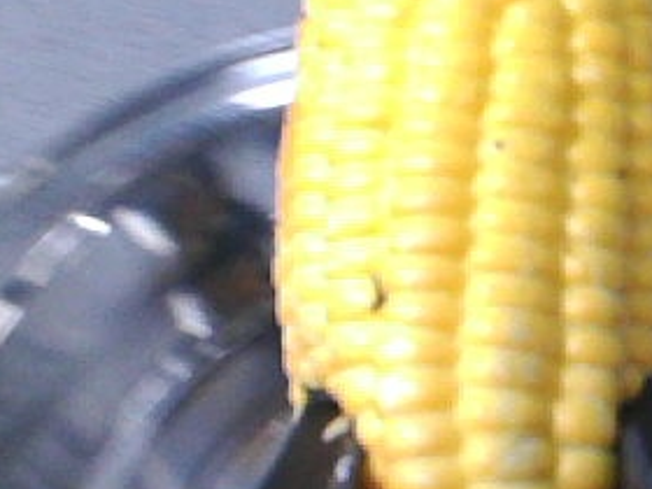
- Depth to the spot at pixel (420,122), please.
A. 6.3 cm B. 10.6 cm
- B
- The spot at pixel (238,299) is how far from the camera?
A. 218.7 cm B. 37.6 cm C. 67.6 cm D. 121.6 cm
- B
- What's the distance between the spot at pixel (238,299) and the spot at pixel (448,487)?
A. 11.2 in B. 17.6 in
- A
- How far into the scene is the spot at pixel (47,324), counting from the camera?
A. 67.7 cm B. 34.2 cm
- B
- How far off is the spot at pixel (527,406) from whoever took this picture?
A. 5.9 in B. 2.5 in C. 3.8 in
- C
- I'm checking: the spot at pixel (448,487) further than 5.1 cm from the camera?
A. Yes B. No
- A
